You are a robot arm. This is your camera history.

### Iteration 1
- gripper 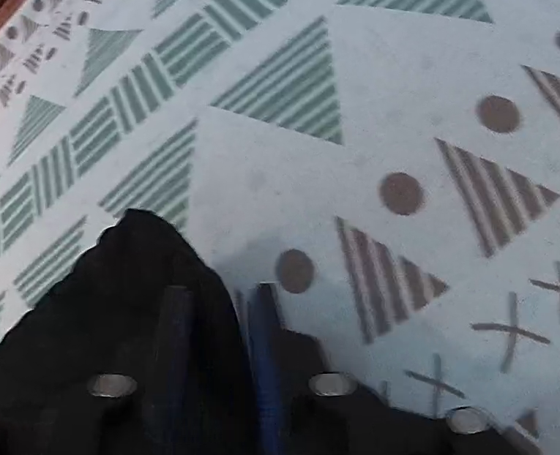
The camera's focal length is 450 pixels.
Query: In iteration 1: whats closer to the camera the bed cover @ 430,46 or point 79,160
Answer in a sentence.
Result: Measured from the camera, the closer of the bed cover @ 430,46 and point 79,160 is the bed cover @ 430,46.

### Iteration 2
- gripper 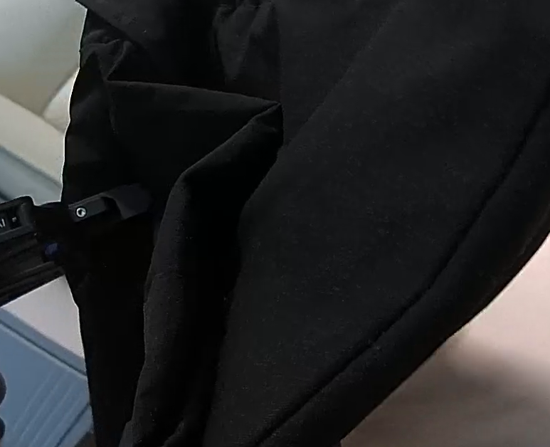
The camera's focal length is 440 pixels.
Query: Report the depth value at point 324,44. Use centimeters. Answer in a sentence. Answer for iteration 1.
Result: Point 324,44 lies at roughly 19.4cm from the camera.

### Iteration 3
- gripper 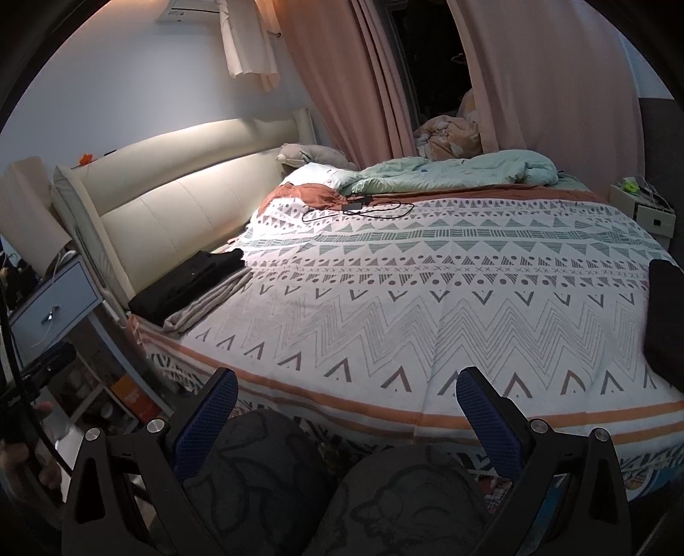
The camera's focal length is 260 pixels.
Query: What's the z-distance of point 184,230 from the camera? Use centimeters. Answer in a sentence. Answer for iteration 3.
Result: Measured from the camera, point 184,230 is 104.2cm away.
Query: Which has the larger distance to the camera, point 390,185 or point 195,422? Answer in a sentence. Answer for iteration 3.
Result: In terms of distance to the camera, between point 390,185 and point 195,422 the larger belongs to point 390,185.
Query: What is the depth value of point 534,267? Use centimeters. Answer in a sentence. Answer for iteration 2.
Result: The depth of point 534,267 is 21.6cm.
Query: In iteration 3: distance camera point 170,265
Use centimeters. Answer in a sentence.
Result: Measured from the camera, point 170,265 is 101.3cm away.
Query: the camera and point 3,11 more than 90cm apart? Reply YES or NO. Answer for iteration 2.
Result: NO
